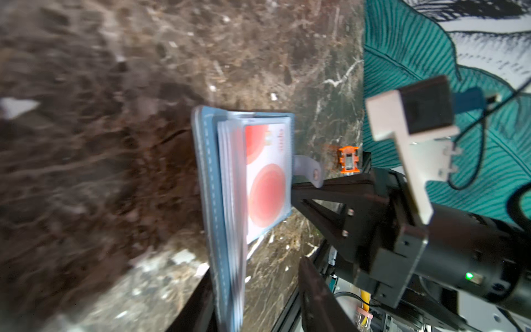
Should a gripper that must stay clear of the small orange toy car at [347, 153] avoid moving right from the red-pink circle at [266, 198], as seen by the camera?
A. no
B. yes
B
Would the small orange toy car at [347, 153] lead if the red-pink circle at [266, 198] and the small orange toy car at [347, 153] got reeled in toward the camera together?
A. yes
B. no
B
